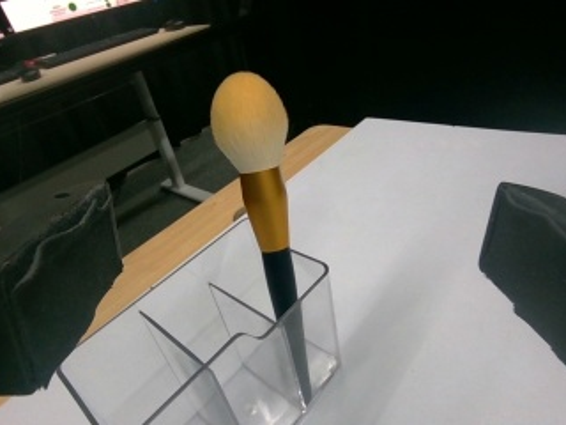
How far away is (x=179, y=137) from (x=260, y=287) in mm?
2345

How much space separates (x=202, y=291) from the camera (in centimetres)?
22.1

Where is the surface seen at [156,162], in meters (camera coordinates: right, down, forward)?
(-0.781, -0.311, 2.345)

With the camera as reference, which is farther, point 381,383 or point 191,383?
point 381,383

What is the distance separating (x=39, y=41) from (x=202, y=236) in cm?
135.3

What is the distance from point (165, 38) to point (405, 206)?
1133 mm

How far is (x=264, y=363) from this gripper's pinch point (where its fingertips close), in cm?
11.0

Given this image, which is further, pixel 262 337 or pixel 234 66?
pixel 234 66

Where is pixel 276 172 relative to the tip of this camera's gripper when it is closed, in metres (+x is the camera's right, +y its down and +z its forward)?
(-0.005, -0.017, 0.097)

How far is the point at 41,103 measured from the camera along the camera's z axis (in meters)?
0.91

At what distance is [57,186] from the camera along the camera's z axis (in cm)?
153.2

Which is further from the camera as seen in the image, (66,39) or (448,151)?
(66,39)

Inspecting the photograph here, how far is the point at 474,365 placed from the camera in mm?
240

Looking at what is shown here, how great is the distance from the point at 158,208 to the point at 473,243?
1727 mm

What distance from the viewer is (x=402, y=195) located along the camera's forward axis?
404 millimetres

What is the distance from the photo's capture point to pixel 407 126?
21.36 inches

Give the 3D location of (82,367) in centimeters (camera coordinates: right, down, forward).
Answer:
(-9.2, 7.1, 17.3)

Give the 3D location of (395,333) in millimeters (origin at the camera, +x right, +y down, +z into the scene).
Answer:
(78, 84, 268)

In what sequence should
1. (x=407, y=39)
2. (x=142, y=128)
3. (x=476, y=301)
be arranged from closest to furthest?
1. (x=476, y=301)
2. (x=407, y=39)
3. (x=142, y=128)

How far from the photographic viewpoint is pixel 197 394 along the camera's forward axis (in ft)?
0.51

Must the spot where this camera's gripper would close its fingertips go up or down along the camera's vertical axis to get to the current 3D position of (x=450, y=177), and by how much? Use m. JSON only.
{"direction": "up", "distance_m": 0.032}

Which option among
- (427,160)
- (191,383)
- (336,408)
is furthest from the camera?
(427,160)

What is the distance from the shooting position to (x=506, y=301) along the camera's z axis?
27.4 cm

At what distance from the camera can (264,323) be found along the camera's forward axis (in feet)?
0.65

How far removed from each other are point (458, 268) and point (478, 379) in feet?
0.32

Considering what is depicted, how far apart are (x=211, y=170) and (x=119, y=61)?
110.8cm

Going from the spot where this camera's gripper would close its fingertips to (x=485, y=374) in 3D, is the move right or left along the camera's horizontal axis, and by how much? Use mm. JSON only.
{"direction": "right", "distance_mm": 121}
